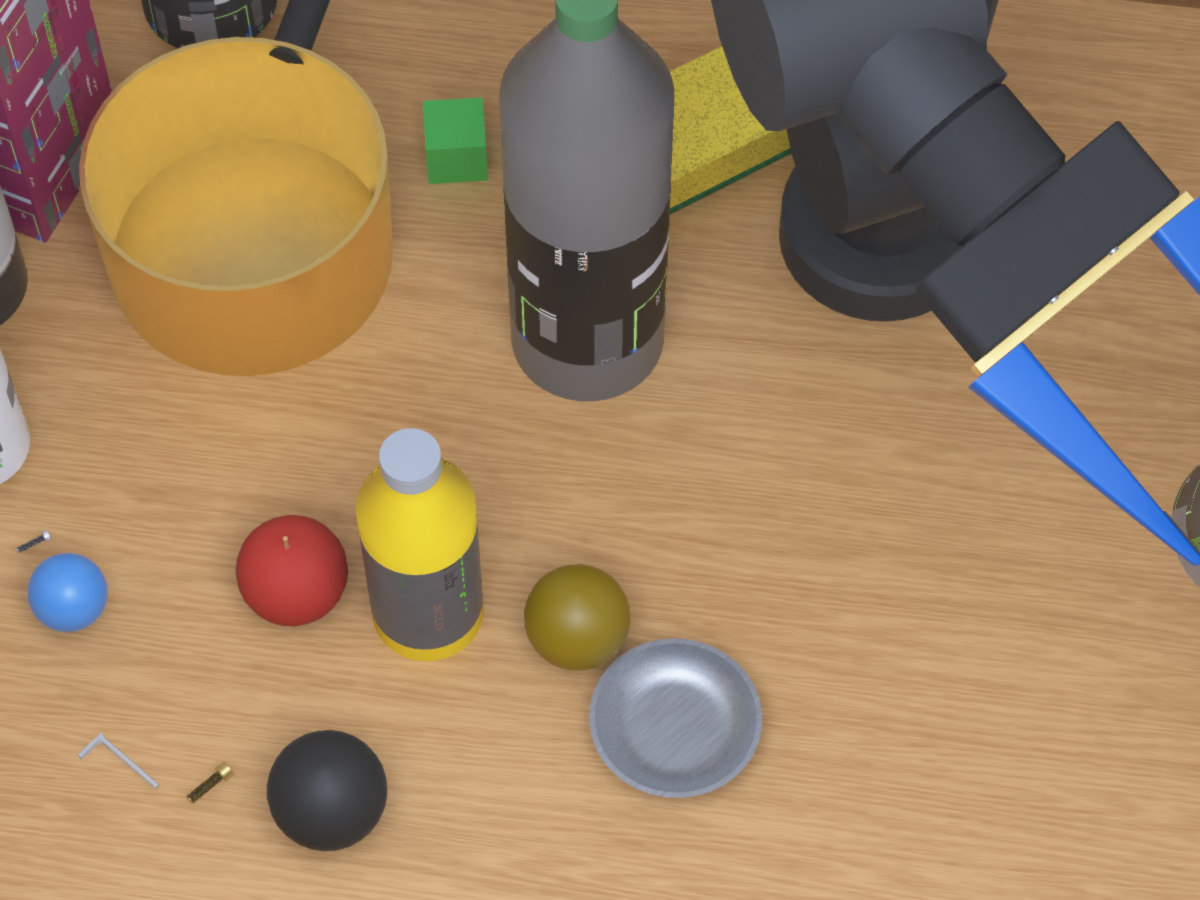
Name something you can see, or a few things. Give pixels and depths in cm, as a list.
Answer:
- ball [577,617]: 147.5 cm

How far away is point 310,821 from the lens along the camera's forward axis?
142.5cm

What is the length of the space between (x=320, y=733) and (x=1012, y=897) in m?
0.366

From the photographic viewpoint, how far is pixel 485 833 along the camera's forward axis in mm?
1474

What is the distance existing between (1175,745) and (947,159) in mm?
425

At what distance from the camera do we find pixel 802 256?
5.282 ft

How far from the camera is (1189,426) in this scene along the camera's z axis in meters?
1.593

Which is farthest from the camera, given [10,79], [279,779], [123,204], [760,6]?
[123,204]

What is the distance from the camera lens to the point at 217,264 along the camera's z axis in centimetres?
163.9

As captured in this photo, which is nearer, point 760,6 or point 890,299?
point 760,6

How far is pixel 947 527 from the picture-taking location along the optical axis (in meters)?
1.562

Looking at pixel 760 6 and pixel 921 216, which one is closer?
pixel 760 6

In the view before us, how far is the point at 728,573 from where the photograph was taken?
154.8cm

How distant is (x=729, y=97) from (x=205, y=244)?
12.51 inches

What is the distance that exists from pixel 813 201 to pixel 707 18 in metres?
0.203

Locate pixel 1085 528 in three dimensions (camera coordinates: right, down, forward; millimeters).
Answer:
(268, 43, 1562)

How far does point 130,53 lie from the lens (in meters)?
1.717

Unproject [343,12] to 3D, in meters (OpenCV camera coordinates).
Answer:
(-0.157, -0.268, 1.733)
